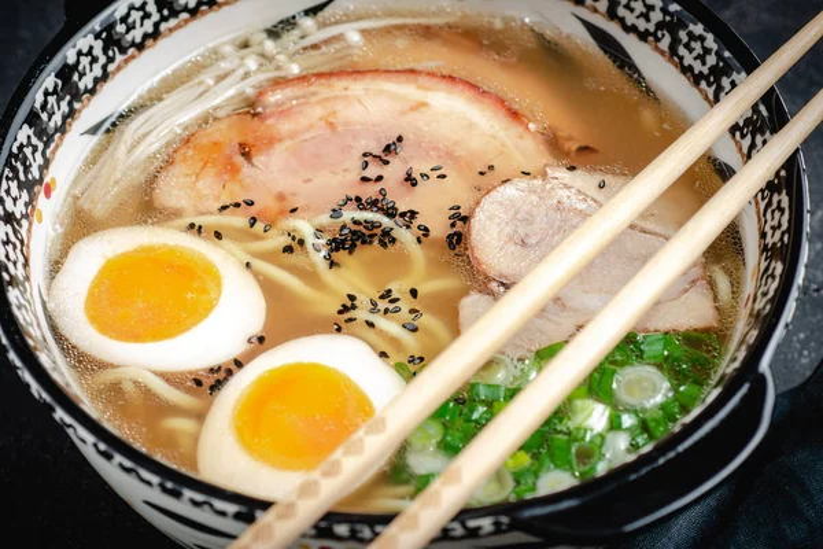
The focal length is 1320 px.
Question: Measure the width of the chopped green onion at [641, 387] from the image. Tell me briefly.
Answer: 1.3 centimetres

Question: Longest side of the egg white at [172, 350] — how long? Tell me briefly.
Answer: Roughly 5.4 centimetres at its longest.

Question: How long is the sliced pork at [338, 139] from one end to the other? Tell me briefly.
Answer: Maybe 10.8 centimetres.

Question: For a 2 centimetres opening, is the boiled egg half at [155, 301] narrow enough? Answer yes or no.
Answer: No

